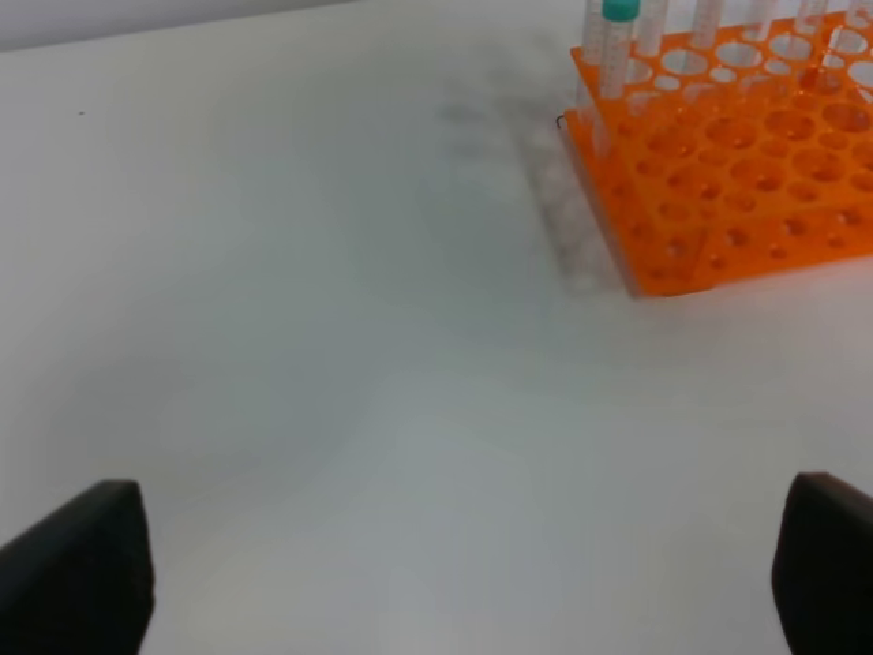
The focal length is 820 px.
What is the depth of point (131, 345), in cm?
44.5
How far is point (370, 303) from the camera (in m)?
0.46
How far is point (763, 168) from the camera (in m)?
0.46
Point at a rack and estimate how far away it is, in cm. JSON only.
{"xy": [737, 178], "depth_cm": 45.4}
